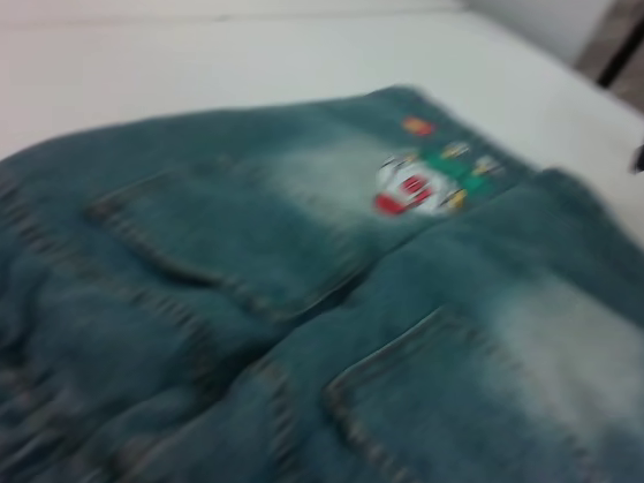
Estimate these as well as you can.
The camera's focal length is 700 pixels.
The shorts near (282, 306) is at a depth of 34.1 centimetres.
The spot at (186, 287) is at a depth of 32.5 centimetres.
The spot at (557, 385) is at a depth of 38.1 centimetres.
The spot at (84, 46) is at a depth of 46.8 centimetres.
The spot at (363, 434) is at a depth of 30.6 centimetres.
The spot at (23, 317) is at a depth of 27.8 centimetres.
